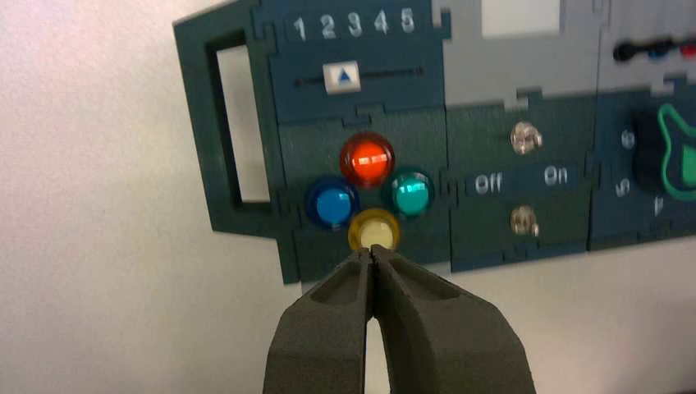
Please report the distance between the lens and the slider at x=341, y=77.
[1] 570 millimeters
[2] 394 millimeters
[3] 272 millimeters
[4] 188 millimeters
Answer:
4
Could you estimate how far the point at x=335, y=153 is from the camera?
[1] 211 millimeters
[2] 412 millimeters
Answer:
1
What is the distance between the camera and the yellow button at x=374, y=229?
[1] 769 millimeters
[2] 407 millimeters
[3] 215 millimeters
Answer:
3
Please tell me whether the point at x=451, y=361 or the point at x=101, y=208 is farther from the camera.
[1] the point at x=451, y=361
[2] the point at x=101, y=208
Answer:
2
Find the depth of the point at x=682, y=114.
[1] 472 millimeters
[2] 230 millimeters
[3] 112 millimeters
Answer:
2
